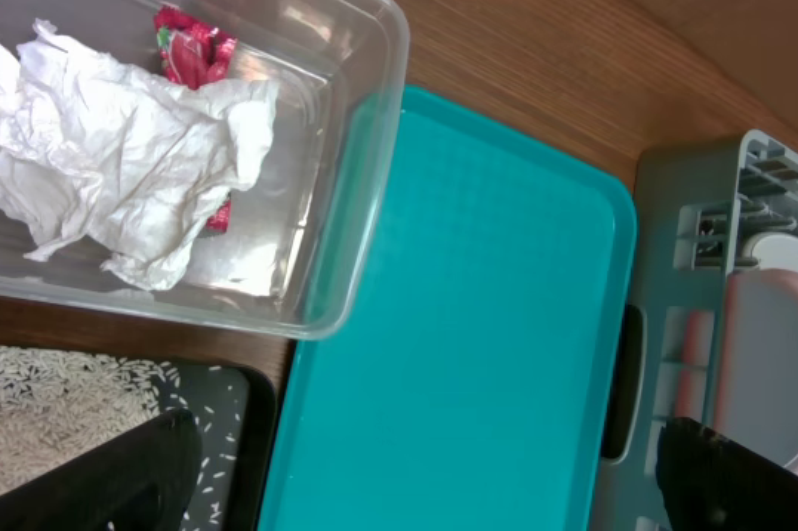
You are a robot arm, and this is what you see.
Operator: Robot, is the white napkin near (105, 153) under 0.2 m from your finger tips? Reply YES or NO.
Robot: NO
